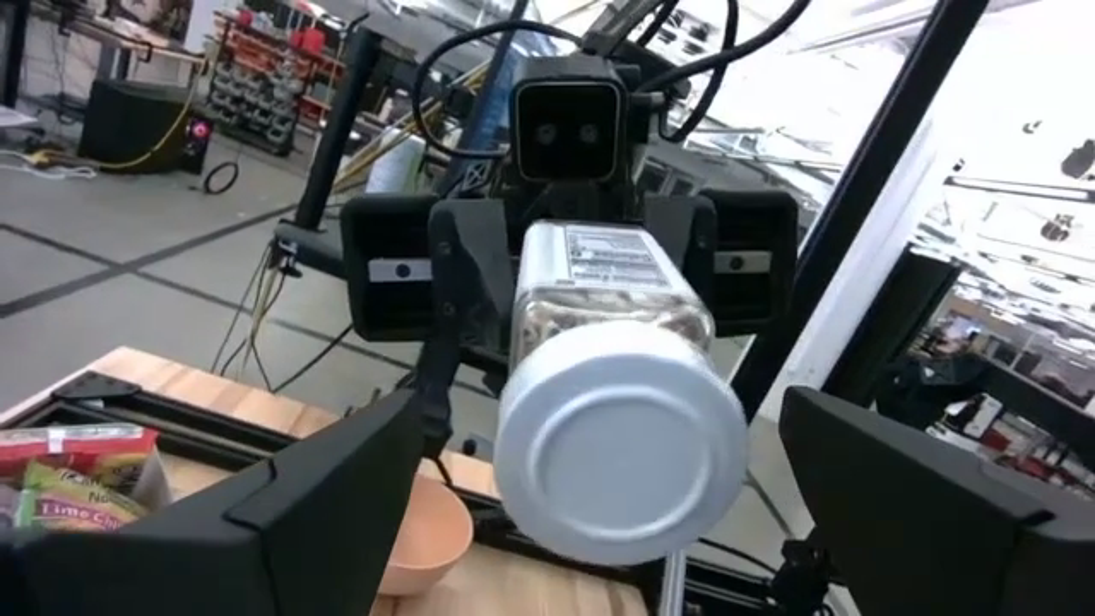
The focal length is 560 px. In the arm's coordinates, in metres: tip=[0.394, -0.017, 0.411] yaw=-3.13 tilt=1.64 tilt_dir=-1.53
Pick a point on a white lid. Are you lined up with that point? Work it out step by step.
White lid: at (620, 440)
Spot straight below the gripper: (603, 409)
Gap right in the image ≈ 0.001 m
Gap up in the image ≈ -0.017 m
Image right, in the arm's axes = (cos(yaw), sin(yaw)) = (cos(-3.13), sin(-3.13)) = (-1.000, -0.012)
Image up, in the arm's axes = (-sin(yaw), cos(yaw)) = (0.012, -1.000)
Move = gap right × image right + gap up × image up = 0.001 × (-1.000, -0.012) + (-0.017) × (0.012, -1.000) = (-0.001, 0.017) m
Target = tip + move = (0.394, -0.017) + (-0.001, 0.017) = (0.393, 0.000) m
Distance to move = √((-0.001)² + 0.017²) = 0.017 m
Lined up (within 0.02 m)? 0.017 < 0.02, so yes
